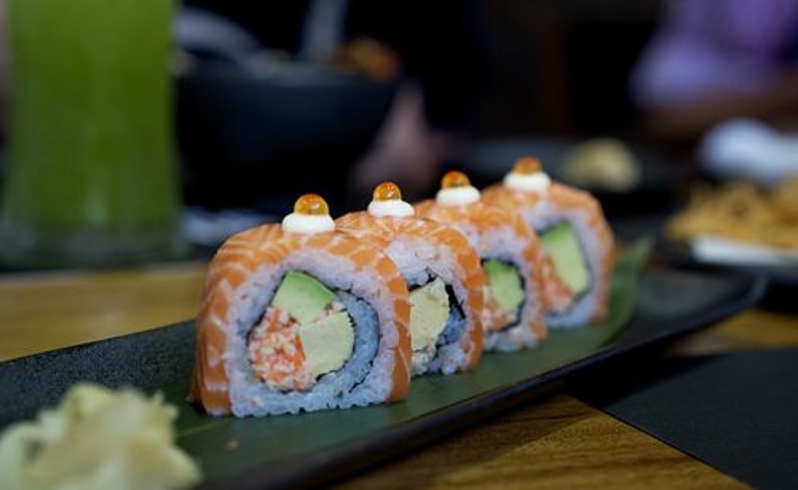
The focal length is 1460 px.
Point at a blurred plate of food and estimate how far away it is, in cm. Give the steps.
Position in the image: (583, 168)
Opposite edges: (465, 150), (677, 182)
Size in the image = √((677 - 465)² + (182 - 150)²) = 214 px
True size ≈ 12.5 cm
Depth = focal length × true size / size in the image = 1460 × 12.5 / 214 = 85.3 cm
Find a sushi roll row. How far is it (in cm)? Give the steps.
Position in the image: (396, 292)
Opposite edges: (198, 350), (610, 232)
Size in the image = √((610 - 198)² + (350 - 232)²) = 429 px
True size ≈ 12.5 cm
Depth = focal length × true size / size in the image = 1460 × 12.5 / 429 = 42.5 cm
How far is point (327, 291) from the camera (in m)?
0.418
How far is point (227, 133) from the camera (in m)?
0.707
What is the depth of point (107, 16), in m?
0.587
